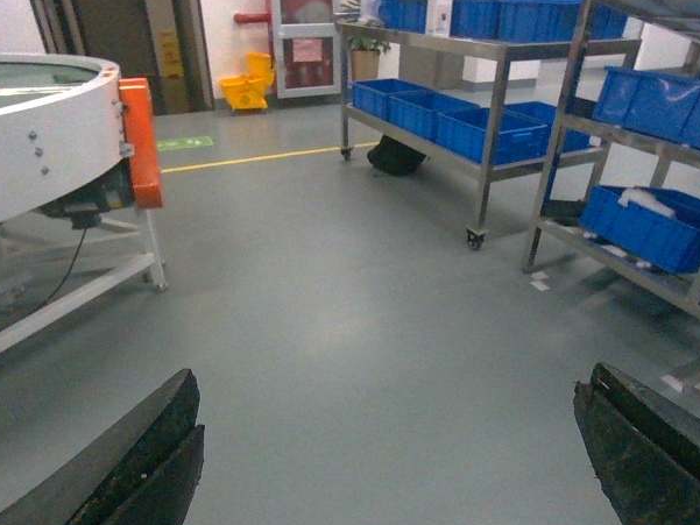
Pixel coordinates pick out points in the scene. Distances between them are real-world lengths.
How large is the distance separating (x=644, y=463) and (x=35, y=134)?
4.587ft

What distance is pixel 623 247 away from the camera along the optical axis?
1702 millimetres

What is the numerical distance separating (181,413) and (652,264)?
1894 millimetres

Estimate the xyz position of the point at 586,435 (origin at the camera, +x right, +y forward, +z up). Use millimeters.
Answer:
(54, 106, -40)

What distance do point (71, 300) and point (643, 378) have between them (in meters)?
1.906

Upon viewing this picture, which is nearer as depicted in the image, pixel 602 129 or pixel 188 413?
pixel 188 413

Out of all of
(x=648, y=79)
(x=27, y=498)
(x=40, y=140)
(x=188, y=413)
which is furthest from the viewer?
(x=648, y=79)

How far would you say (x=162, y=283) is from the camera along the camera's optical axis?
190.7 centimetres

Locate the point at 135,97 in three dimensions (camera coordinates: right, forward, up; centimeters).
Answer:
(-69.6, 153.7, 53.9)

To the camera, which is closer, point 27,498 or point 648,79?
point 27,498

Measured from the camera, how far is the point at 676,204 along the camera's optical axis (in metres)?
1.832

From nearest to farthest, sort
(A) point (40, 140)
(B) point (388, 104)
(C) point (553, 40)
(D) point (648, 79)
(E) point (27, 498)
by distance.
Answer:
(E) point (27, 498) < (A) point (40, 140) < (D) point (648, 79) < (C) point (553, 40) < (B) point (388, 104)

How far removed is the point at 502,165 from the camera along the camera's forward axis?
6.855 ft

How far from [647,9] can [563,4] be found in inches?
16.47

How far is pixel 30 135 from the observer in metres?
1.145

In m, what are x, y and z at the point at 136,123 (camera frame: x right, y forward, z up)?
(-0.696, 1.545, 0.454)

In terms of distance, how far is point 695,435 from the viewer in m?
0.073

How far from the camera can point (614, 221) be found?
1.728m

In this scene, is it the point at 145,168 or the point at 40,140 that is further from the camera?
the point at 145,168

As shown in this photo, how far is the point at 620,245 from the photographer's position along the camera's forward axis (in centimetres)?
171.2

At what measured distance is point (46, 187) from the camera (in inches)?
47.29

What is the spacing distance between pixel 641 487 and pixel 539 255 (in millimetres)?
2259

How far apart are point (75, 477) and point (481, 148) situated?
2190 mm
